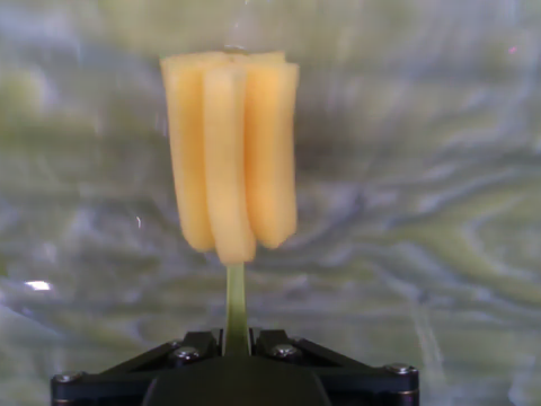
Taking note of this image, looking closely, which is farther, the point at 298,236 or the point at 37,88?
the point at 298,236

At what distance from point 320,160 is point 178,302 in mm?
125

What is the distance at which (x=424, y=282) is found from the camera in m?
0.280

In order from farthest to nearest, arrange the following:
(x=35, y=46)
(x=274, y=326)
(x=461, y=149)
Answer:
(x=274, y=326) > (x=461, y=149) > (x=35, y=46)

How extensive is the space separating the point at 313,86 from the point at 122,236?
4.97 inches

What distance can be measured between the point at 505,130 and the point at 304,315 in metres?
0.147

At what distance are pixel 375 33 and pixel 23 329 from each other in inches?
10.52

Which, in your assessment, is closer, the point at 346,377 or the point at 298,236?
the point at 346,377

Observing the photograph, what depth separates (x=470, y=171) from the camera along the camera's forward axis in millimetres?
234

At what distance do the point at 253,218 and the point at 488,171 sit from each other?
0.130 m

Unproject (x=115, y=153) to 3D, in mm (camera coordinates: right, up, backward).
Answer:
(-70, 22, -228)

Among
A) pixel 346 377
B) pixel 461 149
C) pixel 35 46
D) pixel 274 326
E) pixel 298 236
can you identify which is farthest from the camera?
pixel 274 326

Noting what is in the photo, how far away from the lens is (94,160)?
0.231 m

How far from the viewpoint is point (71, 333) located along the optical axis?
0.313 meters

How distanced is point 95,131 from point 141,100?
0.027 m

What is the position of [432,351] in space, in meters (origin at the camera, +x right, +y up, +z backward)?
(0.099, -0.091, -0.319)

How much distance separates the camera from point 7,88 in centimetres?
20.8

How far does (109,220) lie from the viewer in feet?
0.832

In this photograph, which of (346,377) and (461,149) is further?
(461,149)

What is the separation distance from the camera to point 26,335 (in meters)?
0.315

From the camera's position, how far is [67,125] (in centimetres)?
21.9

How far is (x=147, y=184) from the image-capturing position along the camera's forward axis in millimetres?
239

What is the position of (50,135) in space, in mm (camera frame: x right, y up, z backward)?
(-98, 30, -222)
